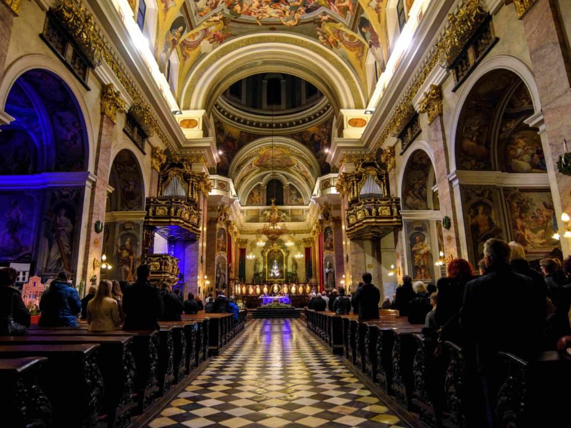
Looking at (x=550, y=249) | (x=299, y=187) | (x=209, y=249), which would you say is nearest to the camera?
(x=550, y=249)

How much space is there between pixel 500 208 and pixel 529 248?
4.03 feet

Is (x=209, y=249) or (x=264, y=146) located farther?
(x=264, y=146)

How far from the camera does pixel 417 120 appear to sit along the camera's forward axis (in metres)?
11.1

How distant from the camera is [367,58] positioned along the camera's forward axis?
52.3 ft

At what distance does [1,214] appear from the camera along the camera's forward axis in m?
8.51

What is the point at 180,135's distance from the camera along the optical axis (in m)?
15.6

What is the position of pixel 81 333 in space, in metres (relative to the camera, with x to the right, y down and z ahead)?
(-1.92, 1.12, 3.50)

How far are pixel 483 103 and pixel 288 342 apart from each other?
7.32 metres

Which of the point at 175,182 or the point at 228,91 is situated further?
the point at 228,91

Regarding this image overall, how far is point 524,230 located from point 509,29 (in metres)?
4.71

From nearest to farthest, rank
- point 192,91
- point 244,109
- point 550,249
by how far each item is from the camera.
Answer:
1. point 550,249
2. point 192,91
3. point 244,109

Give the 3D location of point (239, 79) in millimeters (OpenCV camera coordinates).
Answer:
(-2331, -6762, 18768)

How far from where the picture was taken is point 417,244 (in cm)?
1239

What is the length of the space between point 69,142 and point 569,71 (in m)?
9.47

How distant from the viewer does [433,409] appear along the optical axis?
10.1 feet

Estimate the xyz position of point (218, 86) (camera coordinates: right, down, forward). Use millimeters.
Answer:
(-3257, -6172, 18137)

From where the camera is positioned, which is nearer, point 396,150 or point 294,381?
point 294,381

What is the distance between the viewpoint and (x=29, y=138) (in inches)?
353

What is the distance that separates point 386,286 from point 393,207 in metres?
3.97

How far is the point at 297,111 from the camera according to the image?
27.1 metres

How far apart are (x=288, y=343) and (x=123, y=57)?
8.67 m

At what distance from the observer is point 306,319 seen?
15646mm
